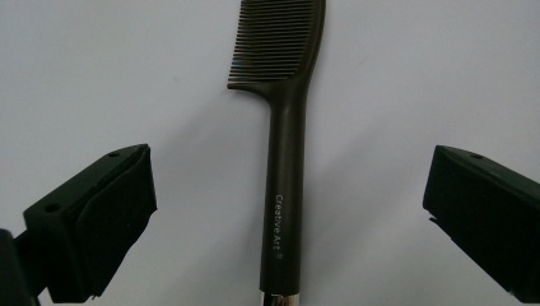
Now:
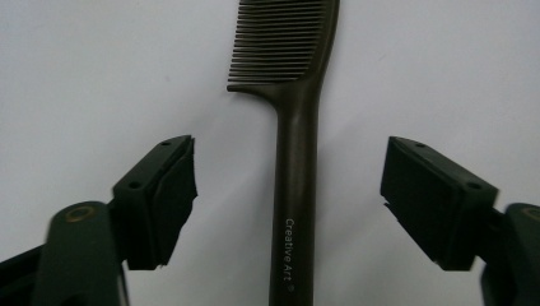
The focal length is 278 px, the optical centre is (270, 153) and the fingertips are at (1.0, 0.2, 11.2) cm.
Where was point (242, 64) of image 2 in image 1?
[240, 63]
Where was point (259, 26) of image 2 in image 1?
[256, 25]
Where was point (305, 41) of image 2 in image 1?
[296, 39]
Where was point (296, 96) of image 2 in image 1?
[286, 92]
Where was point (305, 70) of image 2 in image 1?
[296, 67]
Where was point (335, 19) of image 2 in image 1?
[322, 18]
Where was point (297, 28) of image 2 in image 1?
[289, 30]
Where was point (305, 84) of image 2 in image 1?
[295, 81]
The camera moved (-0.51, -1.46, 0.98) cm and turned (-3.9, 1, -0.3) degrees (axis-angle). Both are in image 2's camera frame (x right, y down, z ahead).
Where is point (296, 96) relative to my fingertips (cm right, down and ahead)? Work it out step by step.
Match in image 1: (286, 92)
Lens distortion: small
Corrected for the turn = (286, 92) rotated by (3.9, -1, 0.3) degrees = (282, 72)
Shift in y = 72 - 96 = -24 px
Pixels from centre = 72 - 153 = -81 px
Depth = (focal length · move down - pixels from centre · move ahead) / shift = (278 · (-1.46) - (-81) · 0.98) / (-24) = (-405.88 - (-79.38)) / (-24) = -326.5 / (-24) = 13.6 cm
Right of the camera = (x - centre x) · depth / focal length = (296 - 270) · 13.6 / 278 = 1.3 cm
Down from the camera = (y - centre y) · depth / focal length = (96 - 153) · 13.6 / 278 = -2.8 cm
From the fingertips = (right, down, depth) - fingertips = (1.3, -2.8, 13.6) - (1.0, 0.2, 11.2) = (0.3, -3.0, 2.4) cm
Between the fingers? no
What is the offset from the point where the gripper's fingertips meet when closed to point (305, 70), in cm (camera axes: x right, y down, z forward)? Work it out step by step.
Match in image 1: (296, 67)
Lens distortion: small
Corrected for the turn = (296, 67) rotated by (3.9, -1, 0.3) degrees = (292, 46)
Shift in y = 46 - 70 = -24 px
Pixels from centre = 46 - 153 = -107 px
Depth = (focal length · move down - pixels from centre · move ahead) / shift = (278 · (-1.46) - (-107) · 0.98) / (-24) = (-405.88 - (-104.86)) / (-24) = -301.02 / (-24) = 12.5 cm
Right of the camera = (x - centre x) · depth / focal length = (305 - 270) · 12.5 / 278 = 1.6 cm
Down from the camera = (y - centre y) · depth / focal length = (70 - 153) · 12.5 / 278 = -3.7 cm
From the fingertips = (right, down, depth) - fingertips = (1.6, -3.7, 12.5) - (1.0, 0.2, 11.2) = (0.6, -3.9, 1.3) cm
Between the fingers? no
